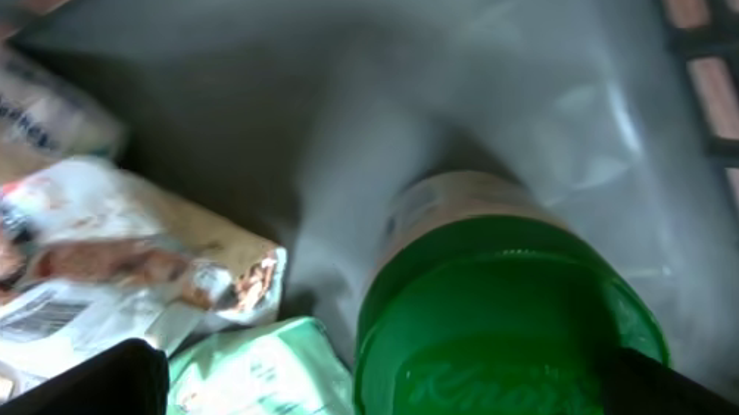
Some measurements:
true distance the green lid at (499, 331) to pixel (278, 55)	12.4 centimeters
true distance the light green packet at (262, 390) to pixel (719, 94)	17.5 centimeters
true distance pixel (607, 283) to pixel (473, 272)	2.5 centimeters
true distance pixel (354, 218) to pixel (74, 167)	11.4 centimeters
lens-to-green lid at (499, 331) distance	8.6 centimeters
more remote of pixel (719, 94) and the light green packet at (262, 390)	The light green packet at (262, 390)
